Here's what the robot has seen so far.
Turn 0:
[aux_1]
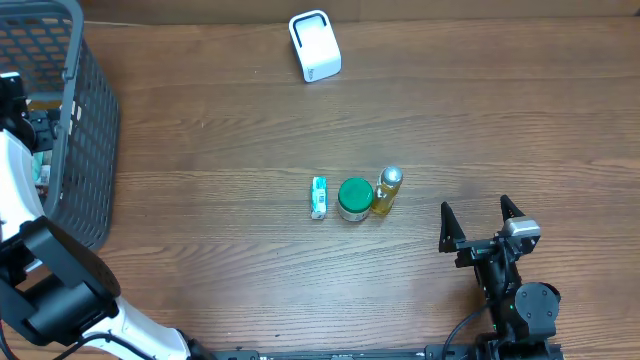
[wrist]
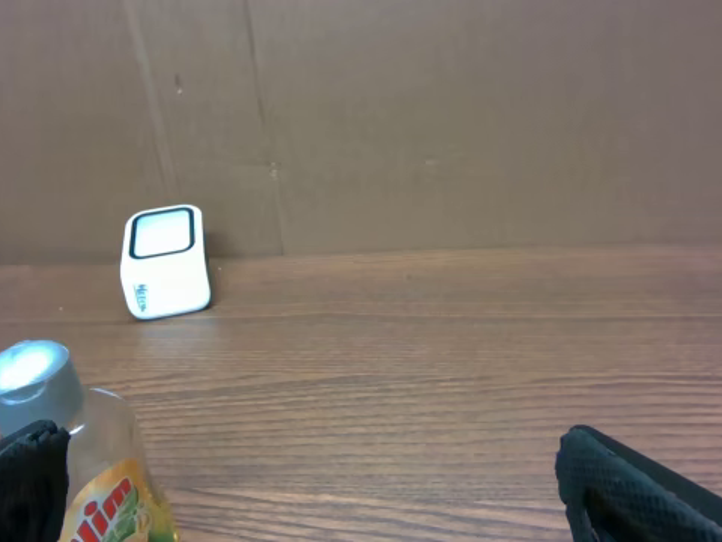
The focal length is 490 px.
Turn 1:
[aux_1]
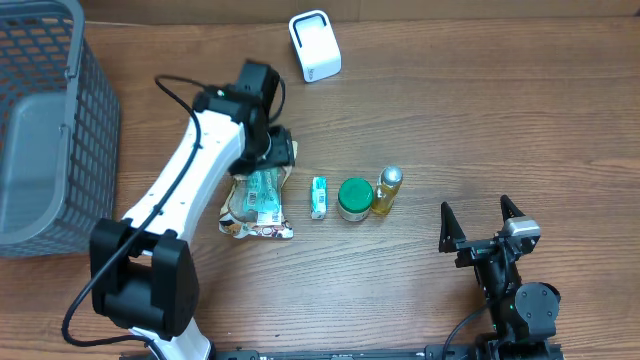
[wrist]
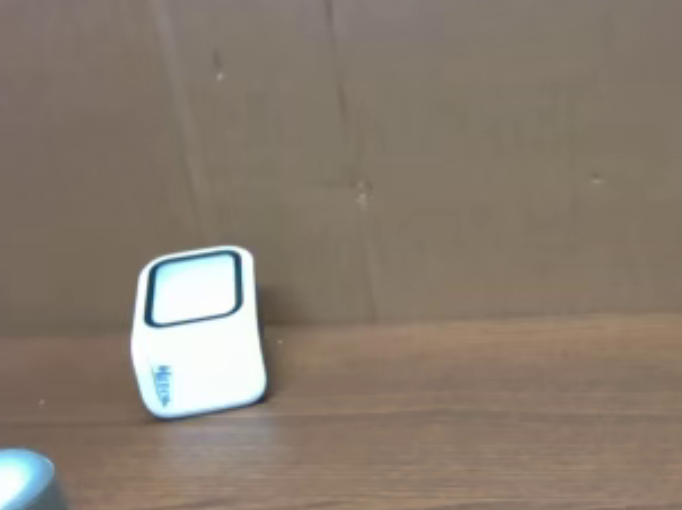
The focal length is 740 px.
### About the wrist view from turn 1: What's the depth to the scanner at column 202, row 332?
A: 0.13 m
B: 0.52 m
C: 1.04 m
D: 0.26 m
B

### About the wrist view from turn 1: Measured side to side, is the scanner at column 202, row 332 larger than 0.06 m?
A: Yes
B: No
A

